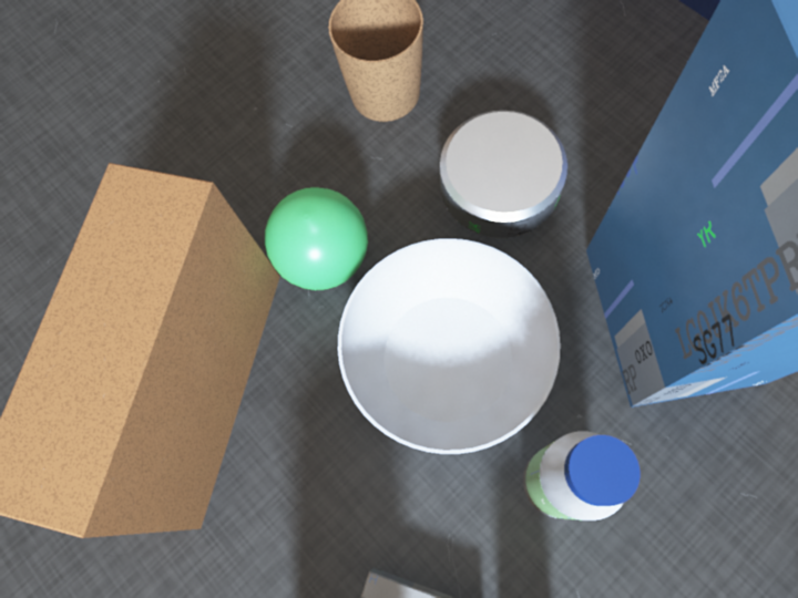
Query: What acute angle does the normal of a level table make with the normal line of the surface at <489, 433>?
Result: About 64 degrees.
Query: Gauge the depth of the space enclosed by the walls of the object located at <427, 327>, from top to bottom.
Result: About 0.04 m.
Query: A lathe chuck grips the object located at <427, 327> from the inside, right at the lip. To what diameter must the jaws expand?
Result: About 0.13 m.
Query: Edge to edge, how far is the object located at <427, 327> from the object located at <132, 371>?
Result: About 0.06 m.
